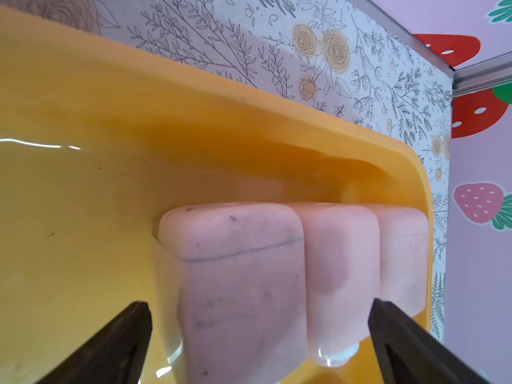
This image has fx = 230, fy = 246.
* **L/R of the yellow tray @ (39, 215) w.r.t. gripper:** left
* **Image up/down needed from the gripper axis for the yellow tray @ (39, 215):** up
* **camera-to-yellow tray @ (39, 215) distance (m):** 0.115
